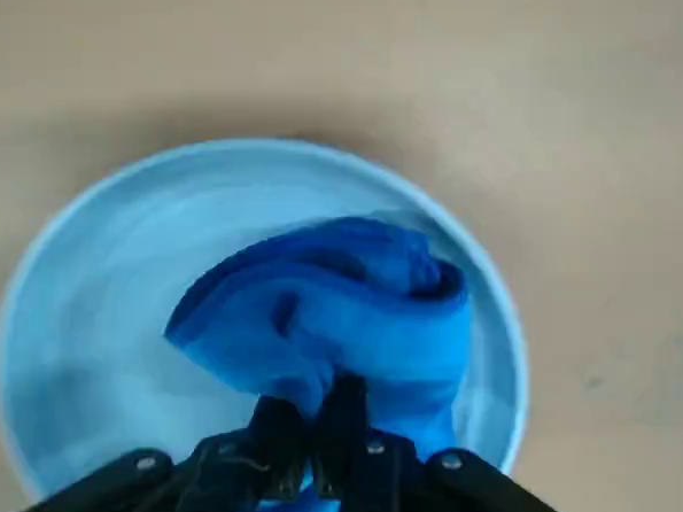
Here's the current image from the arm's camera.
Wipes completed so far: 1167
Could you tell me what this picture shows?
A black gripper holds a bunched-up blue cloth over a light-blue plate on a pale tan surface.
Does the camera see the cloth located at [341, 324] from a shorter distance than point [28, 76]? Return JSON.
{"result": true}
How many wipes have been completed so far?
So far, 1167 wipes have been completed.
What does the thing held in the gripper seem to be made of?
It looks like it is made of soft fabric.
What's the distance from my viewpoint to the plate located at [77, 324] (cm)? Return JSON.
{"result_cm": 18}
What's nearer the camera in this picture, point [675, 463] or point [450, 80]? Return JSON.
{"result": "point [450, 80]"}
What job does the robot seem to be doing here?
Wiping a plate, by the look of it
